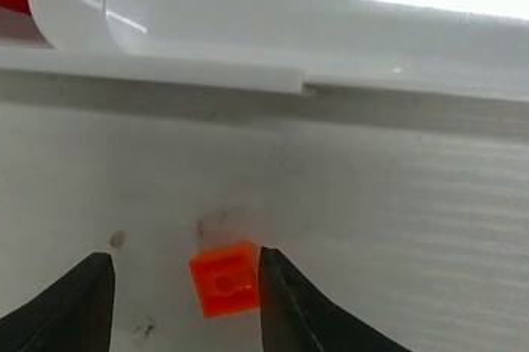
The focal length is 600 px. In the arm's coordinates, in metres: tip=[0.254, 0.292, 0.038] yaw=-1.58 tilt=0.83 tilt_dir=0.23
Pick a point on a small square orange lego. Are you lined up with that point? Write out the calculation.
Small square orange lego: pixel (225, 273)
Spot straight below the gripper: (198, 254)
Offset right in the picture: about 0.008 m
Offset up in the picture: about -0.005 m
Picture right, in the arm's axes = (cos(yaw), sin(yaw)) = (cos(-1.58), sin(-1.58)) = (-0.009, -1.000)
Picture up, in the arm's axes = (-sin(yaw), cos(yaw)) = (1.000, -0.009)
Move = offset right * picture right + offset up * picture up = 0.008 * (-0.009, -1.000) + (-0.005) * (1.000, -0.009) = (-0.005, -0.008) m
Goal = tip + move = (0.254, 0.292) + (-0.005, -0.008) = (0.249, 0.284) m
Length of the move = sqrt((-0.005)^2 + (-0.008)^2) = 0.009 m
Lined up (within 0.02 m)? 0.009 < 0.02, so yes
